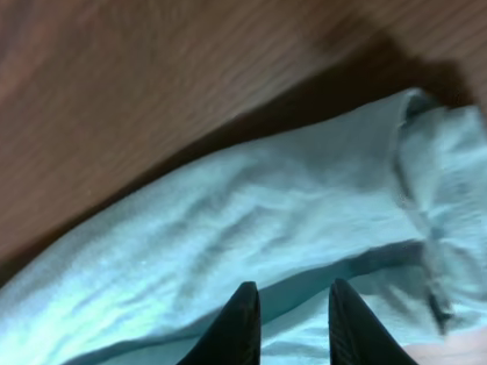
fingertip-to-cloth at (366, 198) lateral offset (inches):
right by 1.1
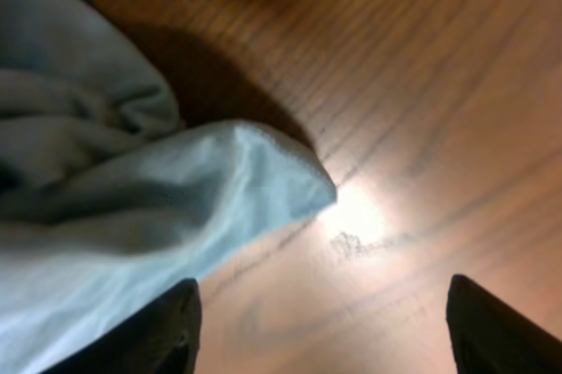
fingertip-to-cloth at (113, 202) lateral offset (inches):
left by 3.1
